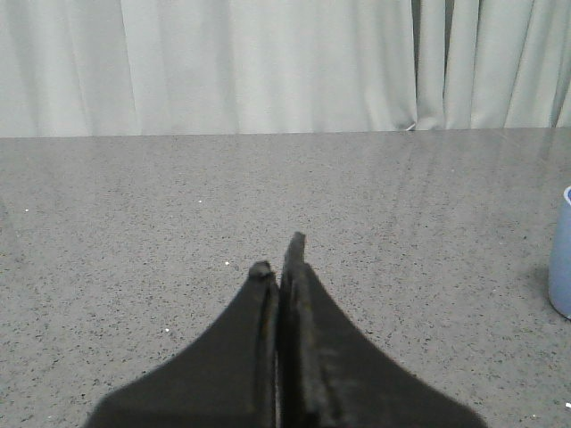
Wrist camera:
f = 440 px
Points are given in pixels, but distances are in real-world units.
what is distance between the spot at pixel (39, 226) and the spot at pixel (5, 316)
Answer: 16.2 centimetres
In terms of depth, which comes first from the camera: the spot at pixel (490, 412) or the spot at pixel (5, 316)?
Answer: the spot at pixel (490, 412)
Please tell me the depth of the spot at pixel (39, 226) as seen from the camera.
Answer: 52.8 centimetres
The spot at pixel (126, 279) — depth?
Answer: 43.7 centimetres
